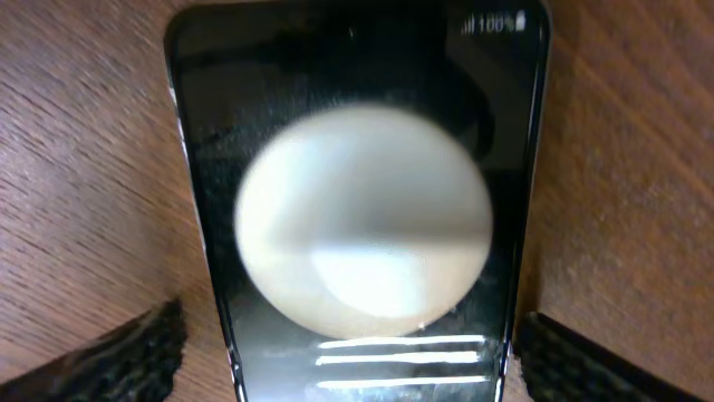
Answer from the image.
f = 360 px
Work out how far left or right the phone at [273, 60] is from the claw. left: 1.6 centimeters
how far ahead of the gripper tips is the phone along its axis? 0.8 centimeters
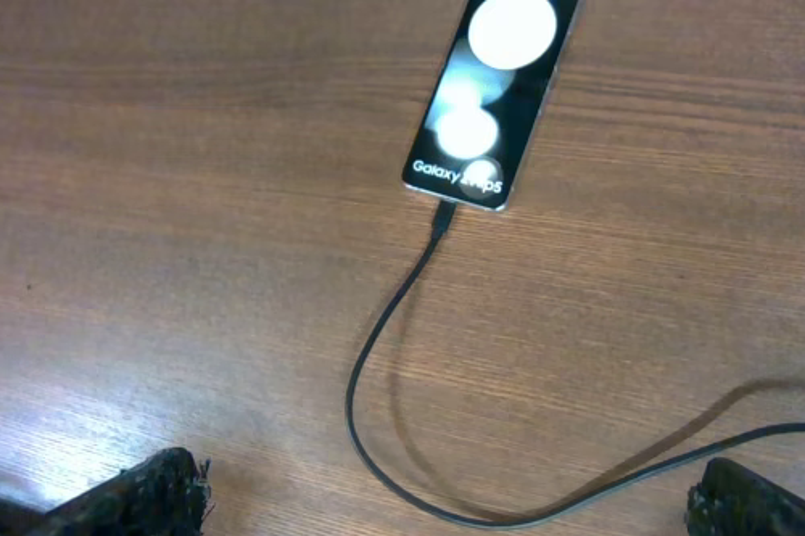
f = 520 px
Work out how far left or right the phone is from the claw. right: 1.8 centimeters
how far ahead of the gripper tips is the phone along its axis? 27.6 centimeters
